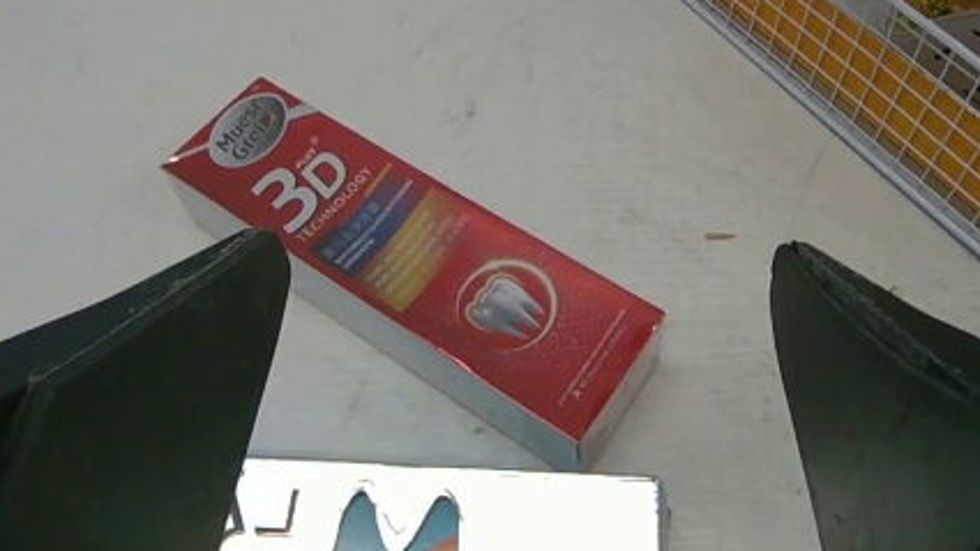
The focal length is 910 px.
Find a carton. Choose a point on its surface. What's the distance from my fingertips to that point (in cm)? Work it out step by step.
Where the fingertips would meet: at (524, 259), depth ≈ 14.9 cm
Carton: at (510, 328), depth ≈ 30.6 cm
Ahead = object depth - fingertip depth = 30.6 - 14.9 = 15.7 cm
Right of the fingertips ≈ -1.0 cm
Down from the fingertips ≈ 4.1 cm
Total distance = √(ahead² + right² + down²) = √(15.7² + (-1.0)² + 4.1²) = 16.3 cm
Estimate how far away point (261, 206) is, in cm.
33.6
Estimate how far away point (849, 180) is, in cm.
38.4
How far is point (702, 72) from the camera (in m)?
0.42
